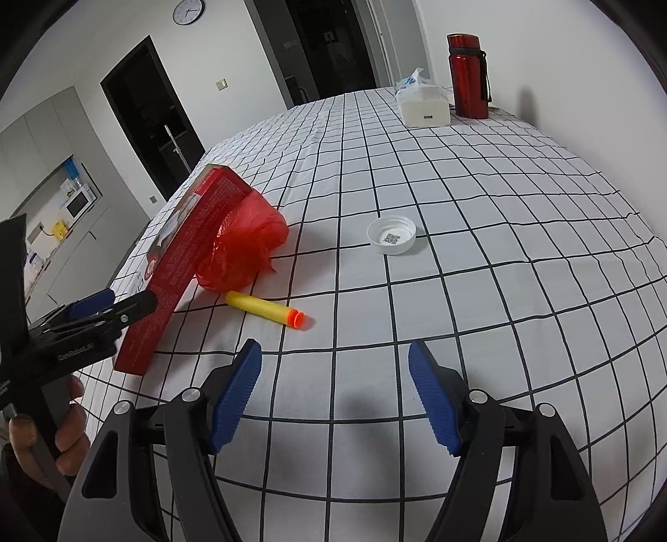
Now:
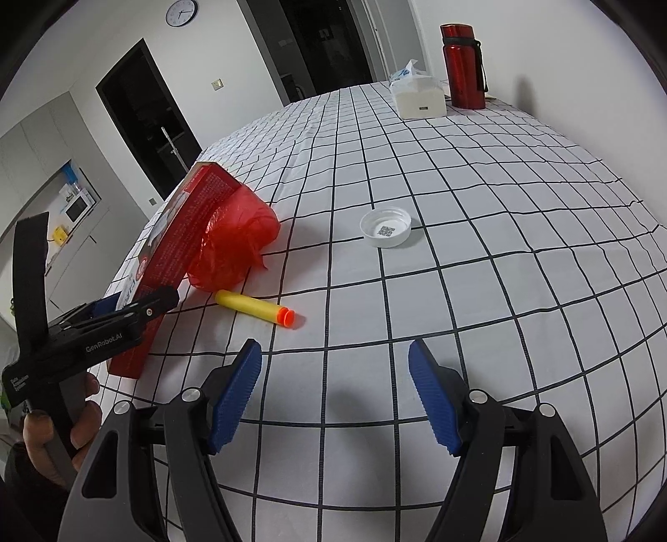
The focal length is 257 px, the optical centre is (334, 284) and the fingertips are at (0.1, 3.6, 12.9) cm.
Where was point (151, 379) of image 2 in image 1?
[157, 377]
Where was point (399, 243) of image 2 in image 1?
[404, 251]
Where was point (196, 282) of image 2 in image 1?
[206, 283]
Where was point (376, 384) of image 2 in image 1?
[381, 383]
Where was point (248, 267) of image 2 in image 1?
[257, 270]
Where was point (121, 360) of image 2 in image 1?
[127, 357]
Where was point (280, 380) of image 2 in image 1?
[289, 379]
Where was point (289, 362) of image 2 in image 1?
[299, 362]
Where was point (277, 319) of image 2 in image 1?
[287, 320]
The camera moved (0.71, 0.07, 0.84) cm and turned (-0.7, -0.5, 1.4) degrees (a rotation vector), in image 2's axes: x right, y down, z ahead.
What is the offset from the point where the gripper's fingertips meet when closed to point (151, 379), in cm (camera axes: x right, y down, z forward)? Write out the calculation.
In image 1: (157, 377)
Lens distortion: too large to triangulate
Estimated depth: about 17.5 cm
Right of the camera: about -16.5 cm
Down from the camera: about 8.5 cm
Offset = (right, down, depth) - fingertips = (-16.5, 8.5, 17.5) - (0.1, 3.6, 12.9) = (-16.6, 4.9, 4.6) cm
If I closed now, would that point be between the fingertips? no
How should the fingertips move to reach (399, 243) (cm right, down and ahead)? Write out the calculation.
In image 1: (404, 251)
Lens distortion: small
With the camera's turn undone = (404, 251) rotated by (0.7, 0.5, -1.4) degrees = (406, 246)
Parallax in x = 406 - 399 = 7 px, too small to triangulate
Estimated depth: about 18.6 cm
Right of the camera: about 4.8 cm
Down from the camera: about -3.1 cm
Offset = (right, down, depth) - fingertips = (4.8, -3.1, 18.6) - (0.1, 3.6, 12.9) = (4.7, -6.7, 5.7) cm
If I closed now, would that point be between the fingertips? no
